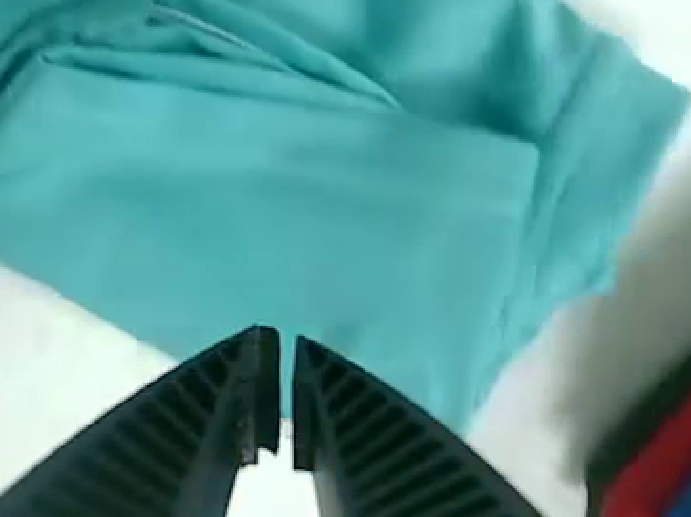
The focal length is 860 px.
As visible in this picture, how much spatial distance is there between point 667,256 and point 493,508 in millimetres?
149

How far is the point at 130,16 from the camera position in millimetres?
189

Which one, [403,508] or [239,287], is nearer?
[403,508]

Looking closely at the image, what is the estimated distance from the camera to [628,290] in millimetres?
225

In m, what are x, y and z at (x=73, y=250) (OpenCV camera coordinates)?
(-0.064, -0.002, 0.200)

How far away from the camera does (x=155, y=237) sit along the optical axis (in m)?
0.199

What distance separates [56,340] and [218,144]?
68 mm

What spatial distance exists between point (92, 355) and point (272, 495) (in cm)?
6.0

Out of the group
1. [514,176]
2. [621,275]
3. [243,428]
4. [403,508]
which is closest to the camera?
[403,508]

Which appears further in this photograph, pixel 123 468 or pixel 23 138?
pixel 23 138

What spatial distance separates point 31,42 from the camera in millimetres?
188

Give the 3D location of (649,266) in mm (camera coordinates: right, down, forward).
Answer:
(79, 2, 225)

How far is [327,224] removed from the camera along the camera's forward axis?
0.194 meters

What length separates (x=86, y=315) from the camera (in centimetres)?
21.5

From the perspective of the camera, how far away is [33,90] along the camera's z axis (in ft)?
0.608

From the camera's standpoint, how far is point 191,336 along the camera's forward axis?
204 mm

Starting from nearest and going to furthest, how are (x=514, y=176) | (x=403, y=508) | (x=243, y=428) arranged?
1. (x=403, y=508)
2. (x=243, y=428)
3. (x=514, y=176)

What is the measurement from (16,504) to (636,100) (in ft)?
0.487

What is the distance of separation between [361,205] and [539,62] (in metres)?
0.049

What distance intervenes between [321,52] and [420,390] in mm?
79

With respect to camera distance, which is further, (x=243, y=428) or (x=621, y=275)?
(x=621, y=275)

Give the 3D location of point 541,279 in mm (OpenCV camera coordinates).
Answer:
(43, 5, 192)

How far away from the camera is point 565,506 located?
0.237m
